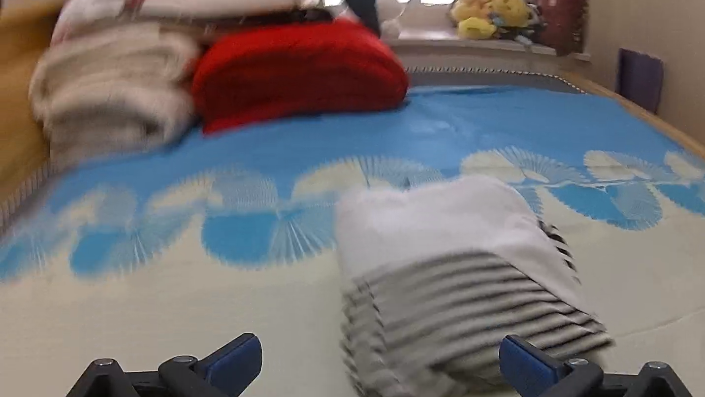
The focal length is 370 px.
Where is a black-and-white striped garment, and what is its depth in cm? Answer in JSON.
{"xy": [425, 329], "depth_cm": 30.1}
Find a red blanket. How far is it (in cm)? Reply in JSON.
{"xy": [296, 69], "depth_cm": 81.9}
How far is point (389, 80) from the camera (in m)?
0.90
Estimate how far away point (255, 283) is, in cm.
44.3
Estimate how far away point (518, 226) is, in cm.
39.2
